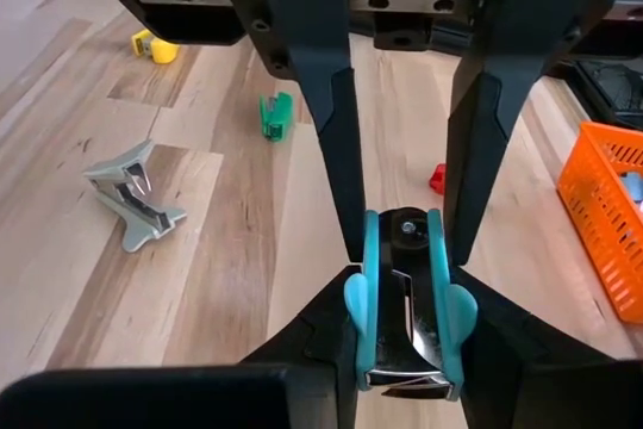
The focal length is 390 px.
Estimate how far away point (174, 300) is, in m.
0.191
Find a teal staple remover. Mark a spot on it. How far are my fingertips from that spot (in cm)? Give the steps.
Where the fingertips would meet: pixel (407, 280), depth: about 10.9 cm
Teal staple remover: pixel (413, 311), depth: about 8.9 cm
Forward = object depth - fingertip depth = 8.9 - 10.9 = -2.0 cm
Right of the fingertips: about 0.0 cm
Down from the fingertips: about 0.4 cm
Straight-line distance = sqrt(forward^2 + right^2 + down^2) = sqrt((-2.0)^2 + 0.0^2 + 0.4^2) = 2.0 cm
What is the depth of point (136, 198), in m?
0.208
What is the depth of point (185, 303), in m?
0.192
